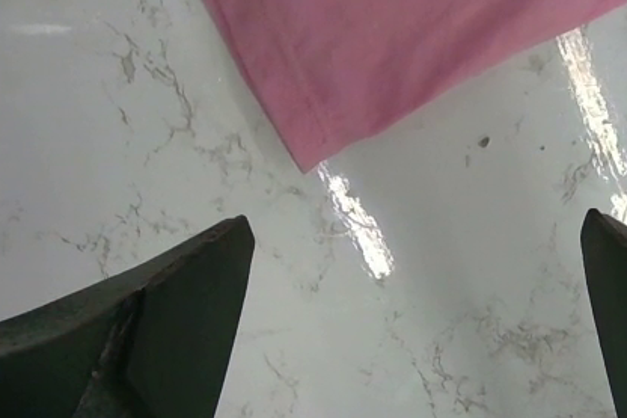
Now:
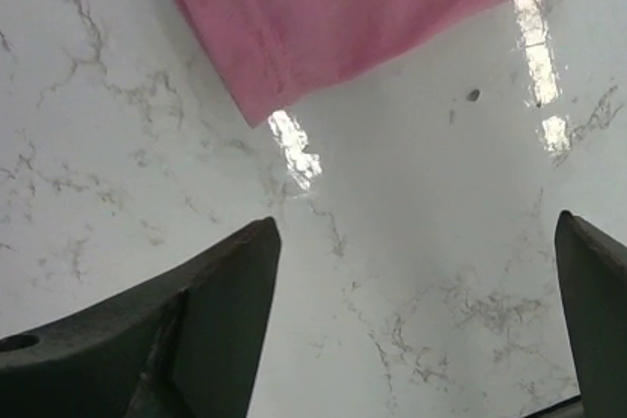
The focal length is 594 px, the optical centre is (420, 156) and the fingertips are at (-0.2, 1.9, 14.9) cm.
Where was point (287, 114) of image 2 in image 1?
[332, 164]
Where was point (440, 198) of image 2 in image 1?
[465, 233]
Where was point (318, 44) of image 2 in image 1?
[353, 105]
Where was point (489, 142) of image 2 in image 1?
[502, 182]
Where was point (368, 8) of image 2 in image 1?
[391, 75]
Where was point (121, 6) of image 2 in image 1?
[206, 86]
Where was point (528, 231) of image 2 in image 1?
[547, 263]
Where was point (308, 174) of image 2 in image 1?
[351, 214]
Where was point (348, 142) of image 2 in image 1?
[384, 187]
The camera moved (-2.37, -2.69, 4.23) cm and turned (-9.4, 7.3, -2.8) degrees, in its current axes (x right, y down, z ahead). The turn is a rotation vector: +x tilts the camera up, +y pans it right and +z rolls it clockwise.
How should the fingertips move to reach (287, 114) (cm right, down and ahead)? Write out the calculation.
In image 1: (332, 164)
Lens distortion: small
Without the rotation = (332, 164) rotated by (9.4, -7.3, 2.8) degrees = (253, 58)
Parallax in y = 58 - 114 = -56 px
Pixels from centre = 58 - 156 = -98 px
Depth = (focal length * move down - pixels from centre * move ahead) / parallax = (594 * (-2.69) - (-98) * 4.23) / (-56) = (-1597.86 - (-414.54)) / (-56) = -1183.32 / (-56) = 21.1 cm
Right of the camera = (x - centre x) * depth / focal length = (287 - 420) * 21.1 / 594 = -4.7 cm
Down from the camera = (y - centre y) * depth / focal length = (114 - 156) * 21.1 / 594 = -1.5 cm
Offset = (right, down, depth) - fingertips = (-4.7, -1.5, 21.1) - (-0.2, 1.9, 14.9) = (-4.5, -3.4, 6.2) cm
Between the fingers? no
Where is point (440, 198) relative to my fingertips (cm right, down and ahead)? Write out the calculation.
In image 1: (465, 233)
Lens distortion: small
Without the rotation = (465, 233) rotated by (9.4, -7.3, 2.8) degrees = (388, 135)
Parallax in y = 135 - 198 = -63 px
Pixels from centre = 135 - 156 = -21 px
Depth = (focal length * move down - pixels from centre * move ahead) / parallax = (594 * (-2.69) - (-21) * 4.23) / (-63) = (-1597.86 - (-88.83)) / (-63) = -1509.03 / (-63) = 24.0 cm
Right of the camera = (x - centre x) * depth / focal length = (440 - 420) * 24.0 / 594 = 0.8 cm
Down from the camera = (y - centre y) * depth / focal length = (198 - 156) * 24.0 / 594 = 1.7 cm
Offset = (right, down, depth) - fingertips = (0.8, 1.7, 24.0) - (-0.2, 1.9, 14.9) = (1.0, -0.2, 9.1) cm
Between the fingers? no
